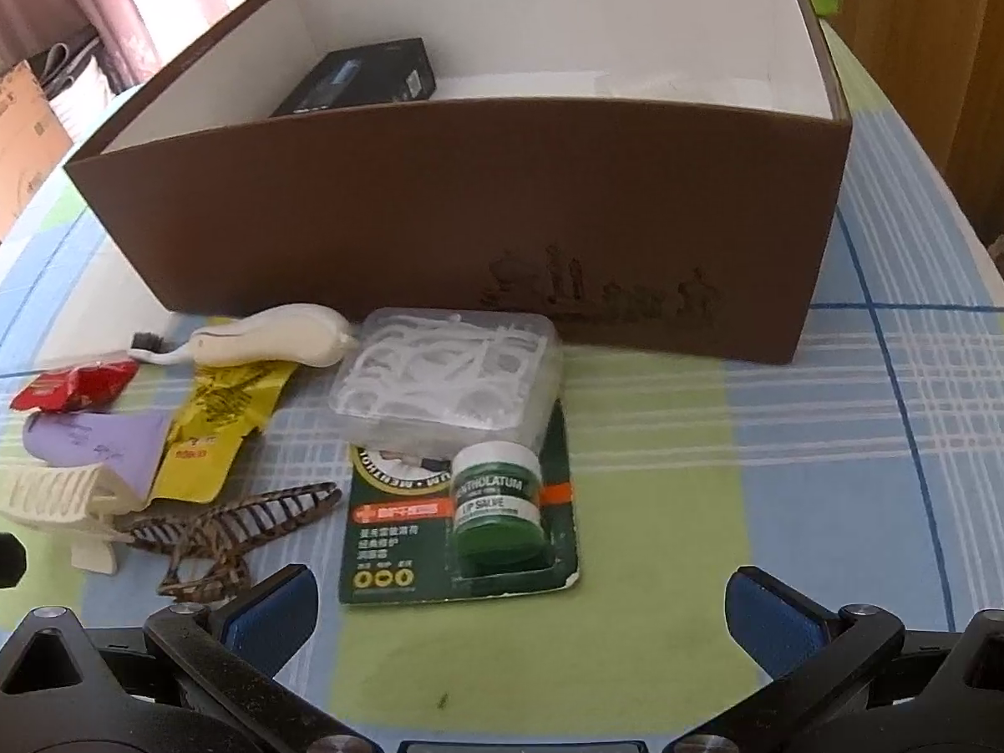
The black packet at (365, 77) to the small green jar at (499, 512), how far?
30.6 centimetres

The leopard-print clip at (230, 527) to the brown box at (441, 220), how far?
15.0 centimetres

Tell me how wide the small green jar is.
2.9 centimetres

Check the length of the small green jar.
4.5 centimetres

What depth would a depth sensor at the camera report for the leopard-print clip?
23.8 centimetres

Which lies at the greater depth: the small green jar or the black packet?
The black packet

What depth does the camera see the brown box at?
21.8 centimetres

